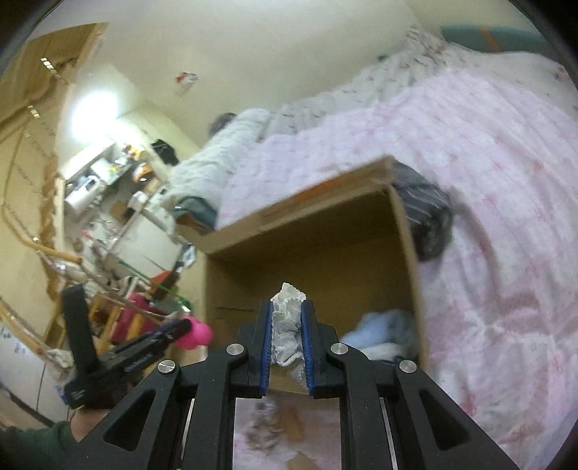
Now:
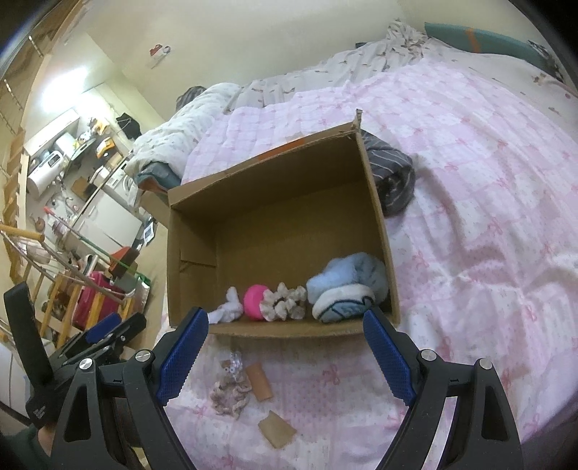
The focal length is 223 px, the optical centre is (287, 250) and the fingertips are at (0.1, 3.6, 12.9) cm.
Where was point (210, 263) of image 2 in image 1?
[248, 307]
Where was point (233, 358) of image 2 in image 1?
[268, 402]
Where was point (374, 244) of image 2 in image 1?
[410, 296]
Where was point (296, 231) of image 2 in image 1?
[332, 280]
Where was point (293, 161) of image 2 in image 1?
[327, 215]
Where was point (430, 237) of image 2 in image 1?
[466, 283]
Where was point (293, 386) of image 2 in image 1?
[323, 431]
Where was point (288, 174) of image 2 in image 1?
[322, 226]
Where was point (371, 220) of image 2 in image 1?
[406, 276]
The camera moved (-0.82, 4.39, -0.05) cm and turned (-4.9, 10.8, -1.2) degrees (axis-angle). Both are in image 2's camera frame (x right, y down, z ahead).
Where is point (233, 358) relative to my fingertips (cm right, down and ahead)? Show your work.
Same point in image 1: (268, 402)
Lens distortion: too large to triangulate
Estimated depth ≈ 26.9 cm
Right of the camera ≈ -7.2 cm
Down from the camera ≈ 14.5 cm
From the fingertips = (right, down, depth) - fingertips = (-7.2, 14.5, 26.9) - (0.1, 3.6, 12.9) = (-7.3, 10.9, 14.0) cm
Between the fingers? no
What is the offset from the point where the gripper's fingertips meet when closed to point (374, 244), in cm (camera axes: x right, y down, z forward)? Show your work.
Same point in image 1: (410, 296)
Lens distortion: too large to triangulate
Estimated depth ≈ 26.2 cm
Right of the camera ≈ 10.9 cm
Down from the camera ≈ -0.7 cm
From the fingertips = (right, down, depth) - fingertips = (10.9, -0.7, 26.2) - (0.1, 3.6, 12.9) = (10.8, -4.3, 13.3) cm
Between the fingers? no
